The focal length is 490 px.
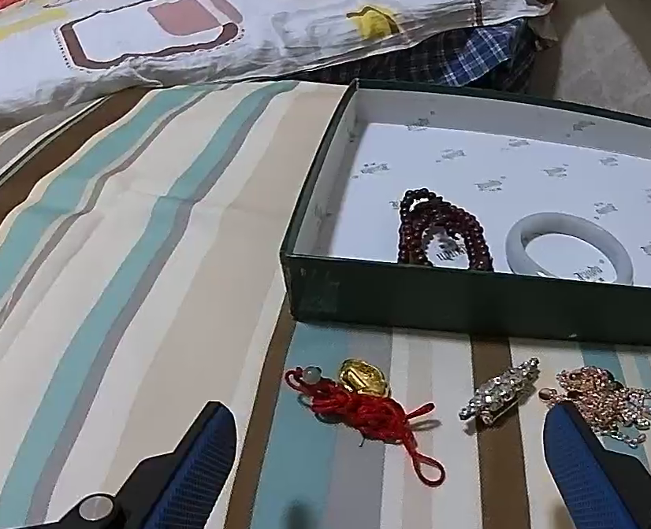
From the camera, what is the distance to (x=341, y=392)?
164 mm

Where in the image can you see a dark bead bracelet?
[447,234]

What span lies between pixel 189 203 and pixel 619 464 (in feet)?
0.831

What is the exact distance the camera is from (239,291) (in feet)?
0.718

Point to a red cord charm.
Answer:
(368, 407)

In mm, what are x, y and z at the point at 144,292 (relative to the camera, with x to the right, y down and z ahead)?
(-86, 12, 220)

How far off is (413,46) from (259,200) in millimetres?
614

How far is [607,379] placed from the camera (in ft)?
0.548

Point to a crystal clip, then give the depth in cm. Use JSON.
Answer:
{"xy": [498, 395], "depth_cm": 16.0}

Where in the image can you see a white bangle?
(518, 249)

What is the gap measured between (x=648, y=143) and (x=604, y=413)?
10.41 inches

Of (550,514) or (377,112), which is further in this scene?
(377,112)

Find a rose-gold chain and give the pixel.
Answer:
(608,403)

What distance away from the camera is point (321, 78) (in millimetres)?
676

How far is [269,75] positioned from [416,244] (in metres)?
0.479

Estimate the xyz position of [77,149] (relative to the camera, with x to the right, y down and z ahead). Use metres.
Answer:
(-0.206, -0.094, 0.355)

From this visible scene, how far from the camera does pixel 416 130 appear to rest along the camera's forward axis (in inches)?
13.52

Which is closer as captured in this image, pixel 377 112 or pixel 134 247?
pixel 134 247

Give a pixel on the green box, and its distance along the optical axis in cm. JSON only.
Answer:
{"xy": [549, 316], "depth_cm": 18.0}

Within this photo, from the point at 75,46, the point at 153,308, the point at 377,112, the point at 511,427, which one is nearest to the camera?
the point at 511,427

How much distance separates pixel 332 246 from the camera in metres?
0.241

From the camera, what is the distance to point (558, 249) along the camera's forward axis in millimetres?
236

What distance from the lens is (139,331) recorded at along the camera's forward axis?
0.201 m
